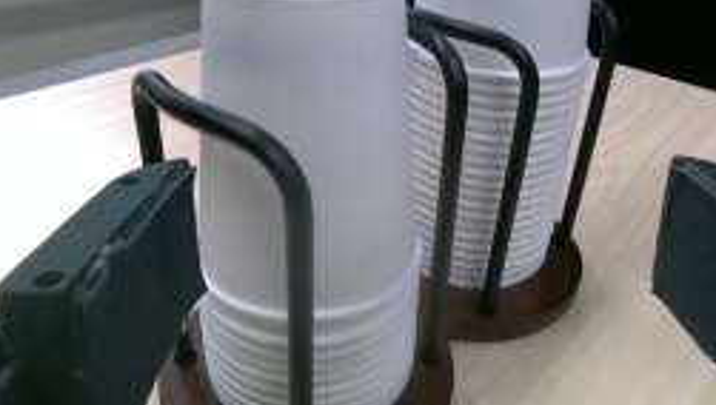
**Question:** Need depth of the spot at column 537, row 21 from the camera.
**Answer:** 21.1cm.

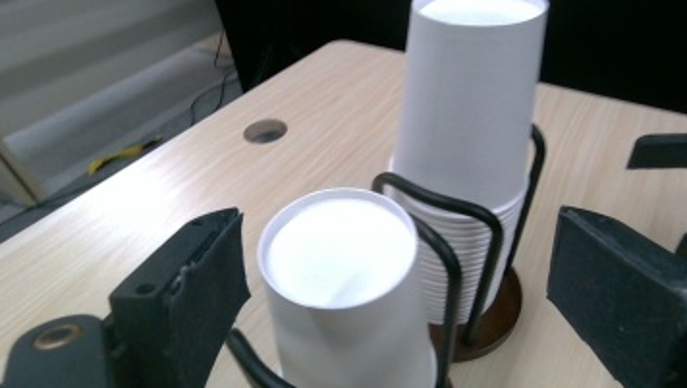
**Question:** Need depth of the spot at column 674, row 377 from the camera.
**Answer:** 6.4cm.

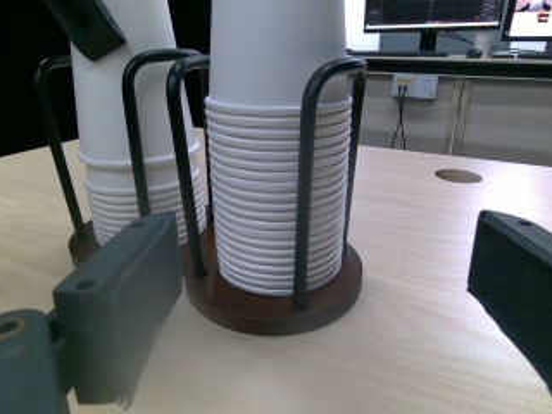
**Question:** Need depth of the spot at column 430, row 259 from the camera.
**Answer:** 25.1cm.

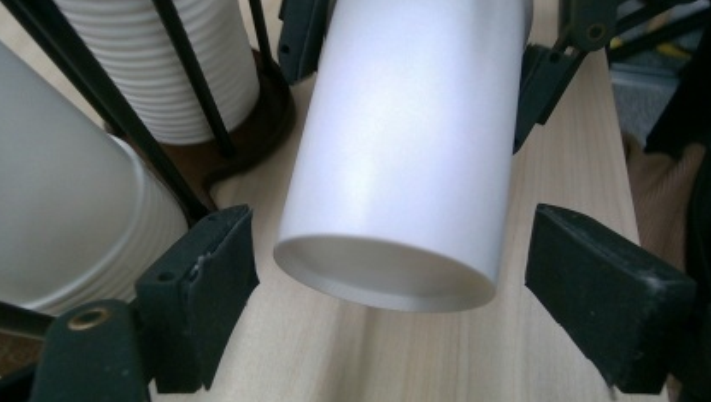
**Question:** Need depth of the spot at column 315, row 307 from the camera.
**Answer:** 17.1cm.

